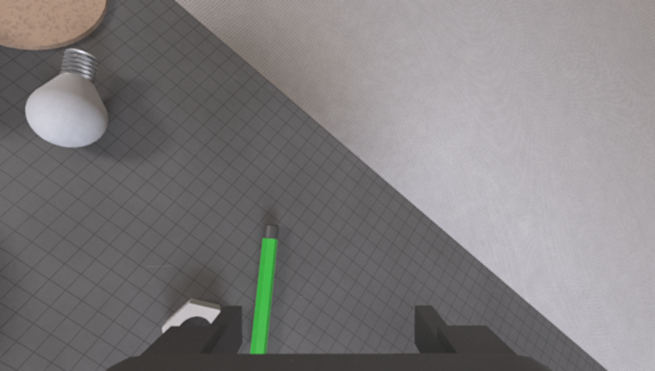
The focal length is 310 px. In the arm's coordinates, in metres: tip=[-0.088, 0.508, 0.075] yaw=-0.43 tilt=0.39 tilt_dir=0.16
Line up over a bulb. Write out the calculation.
Bulb: at (69, 103)
Going straight down, the gripper lands at: (287, 292)
Error right in the picture ≈ -0.129 m
Error up in the picture ≈ 0.109 m
Picture right, in the arm's axes = (cos(yaw), sin(yaw)) = (cos(-0.43), sin(-0.43)) = (0.909, -0.417)
Picture up, in the arm's axes = (-sin(yaw), cos(yaw)) = (0.417, 0.909)
Move = error right * picture right + error up * picture up = -0.129 * (0.909, -0.417) + 0.109 * (0.417, 0.909) = (-0.072, 0.153) m
New position = tip + move = (-0.088, 0.508) + (-0.072, 0.153) = (-0.160, 0.661) m
Length of the move = sqrt((-0.072)^2 + 0.153^2) = 0.169 m
Lined up before the move (within 0.02 m)? 0.169 >= 0.02, so no
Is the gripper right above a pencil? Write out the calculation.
Pencil: at (264, 290)
Going straight down, the gripper lands at: (287, 292)
Error right in the picture ≈ -0.017 m
Error up in the picture ≈ 0.004 m
Picture right, in the arm's axes = (cos(yaw), sin(yaw)) = (cos(-0.43), sin(-0.43)) = (0.909, -0.417)
Picture up, in the arm's axes = (-sin(yaw), cos(yaw)) = (0.417, 0.909)
Move = error right * picture right + error up * picture up = -0.017 * (0.909, -0.417) + 0.004 * (0.417, 0.909) = (-0.014, 0.011) m
New position = tip + move = (-0.088, 0.508) + (-0.014, 0.011) = (-0.102, 0.519) m
Length of the move = sqrt((-0.014)^2 + 0.011^2) = 0.018 m
Lined up (within 0.02 m)? 0.018 < 0.02, so yes
